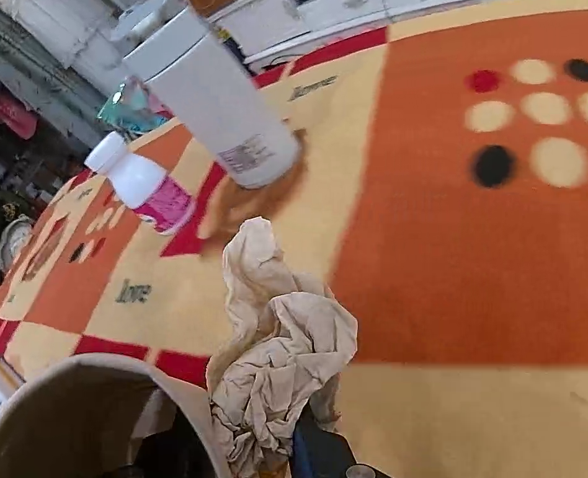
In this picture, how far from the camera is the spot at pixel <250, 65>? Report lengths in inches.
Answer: 72.1in
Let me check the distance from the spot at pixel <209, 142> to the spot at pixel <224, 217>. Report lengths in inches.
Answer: 2.4in
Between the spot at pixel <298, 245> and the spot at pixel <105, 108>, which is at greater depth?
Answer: the spot at pixel <105, 108>
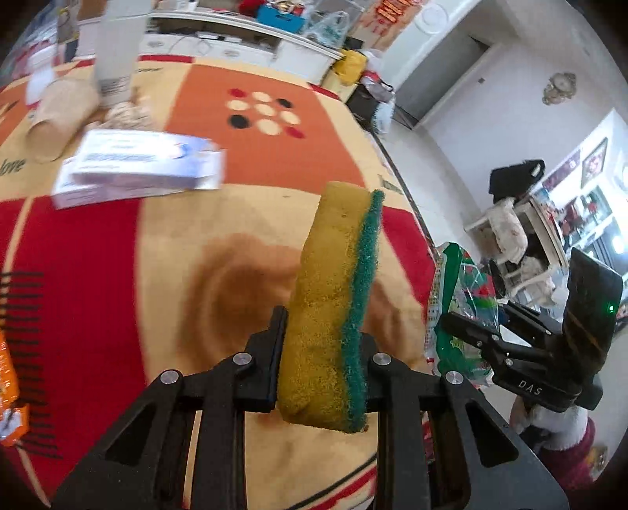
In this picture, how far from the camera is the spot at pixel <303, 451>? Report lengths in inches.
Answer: 4.9in
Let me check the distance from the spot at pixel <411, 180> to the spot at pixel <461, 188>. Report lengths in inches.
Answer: 46.7in
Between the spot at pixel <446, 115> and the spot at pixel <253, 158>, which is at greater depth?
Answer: the spot at pixel <446, 115>
